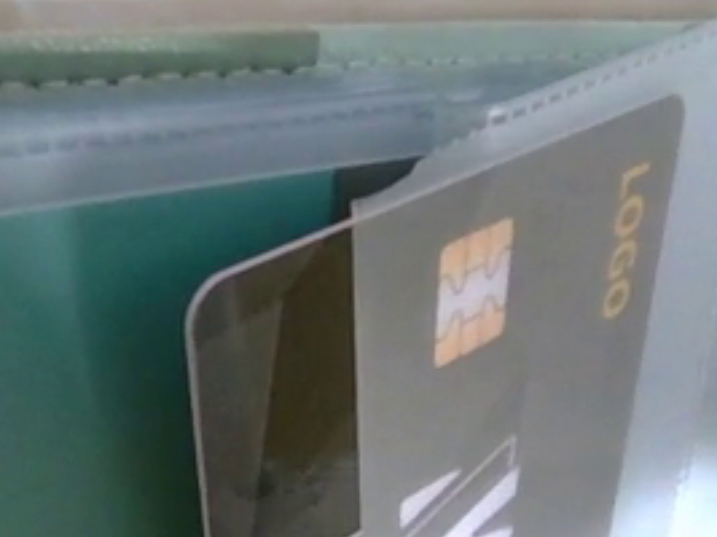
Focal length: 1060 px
**Question:** For this image, is the dark VIP card seen at (460,471) less than 5 centimeters away from the camera?
**Answer:** Nope.

**Question:** What's the depth to the teal card seen at (63,471)? Reply in plain English.
**Answer:** I'd estimate 7.4 centimeters.

**Question:** What distance is the point at (253,299) from the camera at? Reply in plain English.
**Answer:** Around 7.2 centimeters.

**Question:** From where the camera stands, is the point at (428,291) or the point at (675,444) closer? Reply in plain English.
**Answer:** The point at (428,291) is the nearer one.

**Question:** Give the 3D distance separating the point at (106,438) and the dark VIP card seen at (460,471). Reply in plain English.
**Answer:** Approximately 3.4 centimeters.

